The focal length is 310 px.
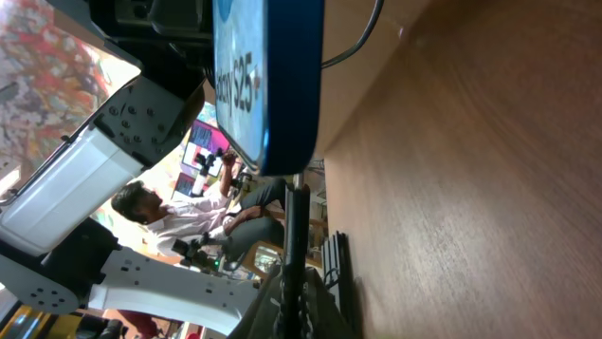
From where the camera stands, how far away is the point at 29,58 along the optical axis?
91.29 inches

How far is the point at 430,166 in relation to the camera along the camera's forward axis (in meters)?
0.46

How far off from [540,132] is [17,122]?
3.49m

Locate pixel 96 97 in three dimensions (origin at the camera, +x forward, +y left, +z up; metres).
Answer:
(2.501, 1.687, 0.594)

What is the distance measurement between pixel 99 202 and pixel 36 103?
3026 millimetres

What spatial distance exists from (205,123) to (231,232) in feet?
3.48

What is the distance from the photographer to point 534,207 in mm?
296

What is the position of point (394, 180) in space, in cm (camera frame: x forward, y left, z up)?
(52.6, -16.0, -1.9)

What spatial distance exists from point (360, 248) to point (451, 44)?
15.24 inches

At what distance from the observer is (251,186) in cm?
208.6

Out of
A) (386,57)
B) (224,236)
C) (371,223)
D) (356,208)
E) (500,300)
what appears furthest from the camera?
(224,236)

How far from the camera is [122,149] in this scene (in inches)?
9.78

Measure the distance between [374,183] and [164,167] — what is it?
2537 millimetres

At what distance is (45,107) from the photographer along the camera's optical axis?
2.52 m

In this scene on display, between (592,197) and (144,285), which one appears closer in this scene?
(592,197)

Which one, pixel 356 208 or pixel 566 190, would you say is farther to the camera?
pixel 356 208

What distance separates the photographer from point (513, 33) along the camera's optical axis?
407 millimetres

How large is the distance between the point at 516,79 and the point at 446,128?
0.354 ft

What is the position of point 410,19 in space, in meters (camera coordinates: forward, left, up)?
(0.681, -0.242, 0.333)

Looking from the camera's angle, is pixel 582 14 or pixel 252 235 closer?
pixel 582 14

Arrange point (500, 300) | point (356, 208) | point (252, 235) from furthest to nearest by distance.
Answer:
point (252, 235)
point (356, 208)
point (500, 300)

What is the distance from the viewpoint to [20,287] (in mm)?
325

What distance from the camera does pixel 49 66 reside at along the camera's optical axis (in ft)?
7.74
